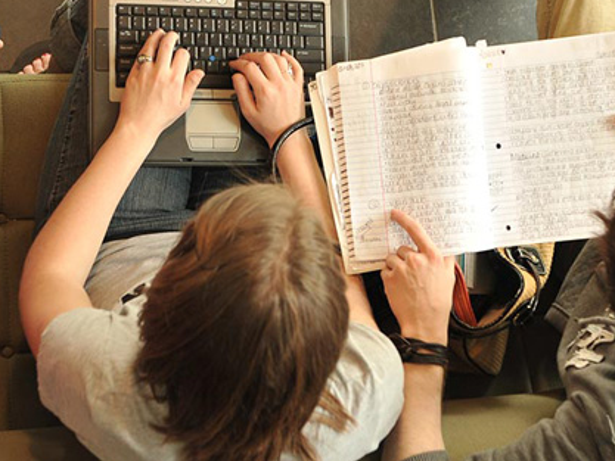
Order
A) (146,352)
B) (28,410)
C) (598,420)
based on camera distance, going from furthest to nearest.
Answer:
(28,410)
(598,420)
(146,352)

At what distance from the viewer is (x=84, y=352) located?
1.22 meters

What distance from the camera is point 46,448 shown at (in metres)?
1.37

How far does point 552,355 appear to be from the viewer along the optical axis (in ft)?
5.48

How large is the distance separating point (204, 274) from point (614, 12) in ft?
3.32

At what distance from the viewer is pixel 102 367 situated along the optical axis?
1199 millimetres

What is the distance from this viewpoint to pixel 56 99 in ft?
5.20

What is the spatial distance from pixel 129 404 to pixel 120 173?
38 centimetres

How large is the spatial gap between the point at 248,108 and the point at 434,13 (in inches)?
28.9

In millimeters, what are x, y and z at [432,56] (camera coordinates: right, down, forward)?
(177, -247, 1489)

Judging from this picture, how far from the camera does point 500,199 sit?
1507mm

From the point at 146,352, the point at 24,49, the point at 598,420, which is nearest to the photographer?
the point at 146,352

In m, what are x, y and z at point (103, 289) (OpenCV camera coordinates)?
(-0.27, 0.08, 1.44)

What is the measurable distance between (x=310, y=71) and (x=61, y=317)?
0.56 m

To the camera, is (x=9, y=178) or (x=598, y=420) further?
(x=9, y=178)

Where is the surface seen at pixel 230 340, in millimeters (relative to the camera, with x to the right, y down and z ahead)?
(-75, 106, 1042)

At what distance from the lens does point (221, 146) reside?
1569mm

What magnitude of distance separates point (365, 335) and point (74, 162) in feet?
1.65

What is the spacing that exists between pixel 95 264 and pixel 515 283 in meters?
0.60

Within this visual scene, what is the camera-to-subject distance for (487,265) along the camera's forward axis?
1.57 m

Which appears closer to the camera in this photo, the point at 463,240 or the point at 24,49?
the point at 463,240

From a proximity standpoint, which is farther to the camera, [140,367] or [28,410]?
[28,410]

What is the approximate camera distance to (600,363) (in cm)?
142
